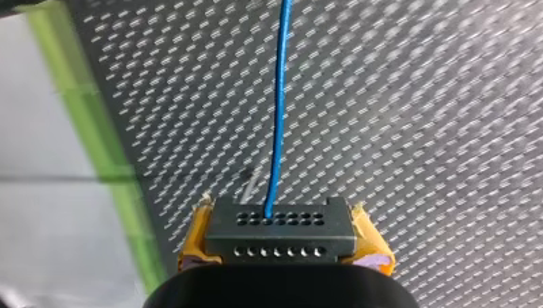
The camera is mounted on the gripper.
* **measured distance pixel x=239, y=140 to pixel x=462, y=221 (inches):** 10.0
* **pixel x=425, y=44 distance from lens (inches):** 14.3
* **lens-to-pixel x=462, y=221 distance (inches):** 17.2
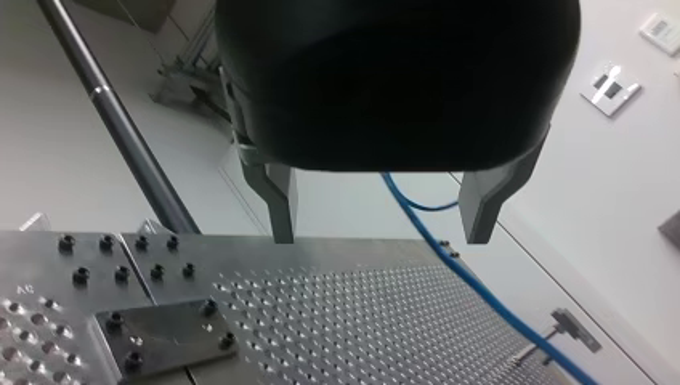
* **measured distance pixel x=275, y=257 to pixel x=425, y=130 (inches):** 17.5
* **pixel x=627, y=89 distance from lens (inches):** 57.2
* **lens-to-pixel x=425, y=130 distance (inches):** 3.3
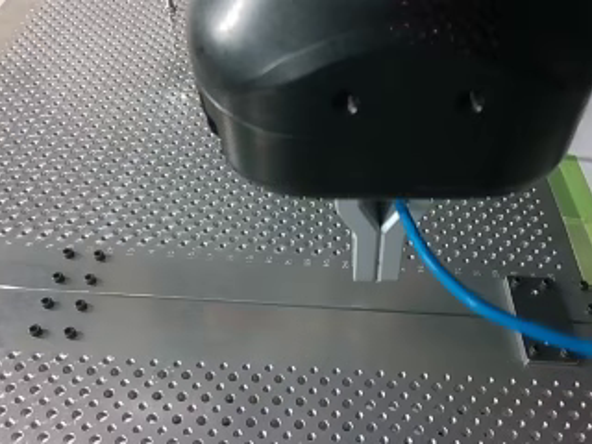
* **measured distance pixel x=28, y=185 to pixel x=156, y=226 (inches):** 6.1
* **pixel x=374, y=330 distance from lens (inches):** 20.8
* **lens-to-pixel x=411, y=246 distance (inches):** 23.8
